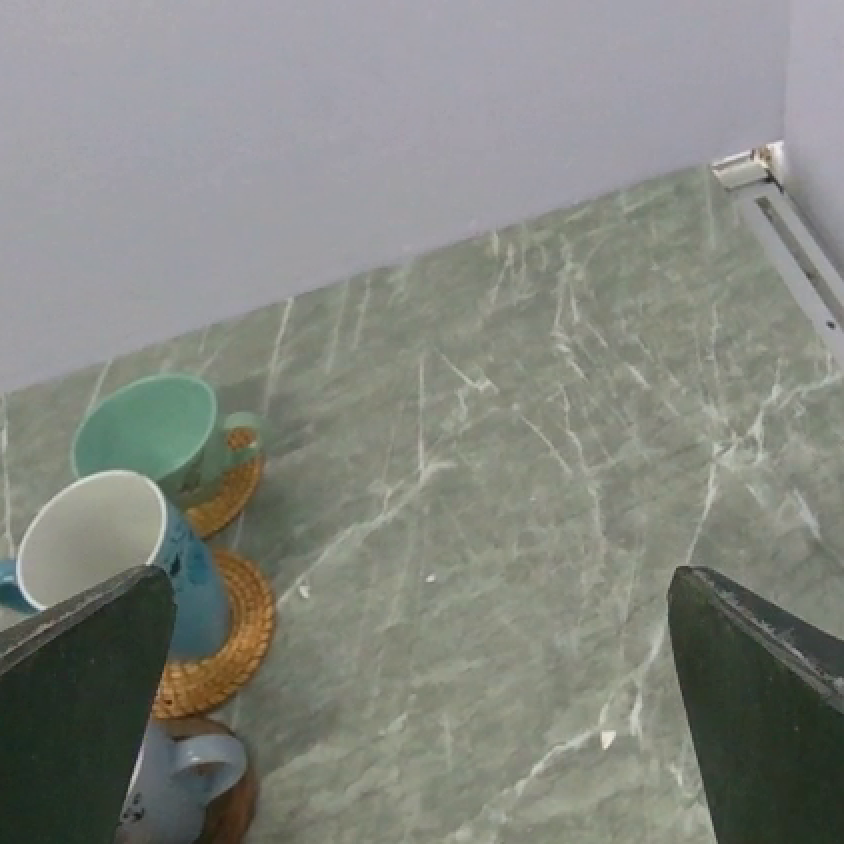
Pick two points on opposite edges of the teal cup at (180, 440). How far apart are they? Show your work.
Real span ≈ 10.3 cm
Edge pixels: (89, 413), (248, 460)
Apparent span = √((248 − 89)² + (460 − 413)²) = 166 px
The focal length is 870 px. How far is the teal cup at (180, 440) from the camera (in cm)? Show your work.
Depth = focal length × real span / apparent span = 870 × 10.3 / 166 = 54.0 cm
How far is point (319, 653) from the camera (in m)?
0.489
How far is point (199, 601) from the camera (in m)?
0.453
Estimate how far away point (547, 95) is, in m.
0.581
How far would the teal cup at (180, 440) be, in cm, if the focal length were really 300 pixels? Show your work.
Depth = focal length × real span / apparent span = 300 × 10.3 / 166 = 18.6 cm
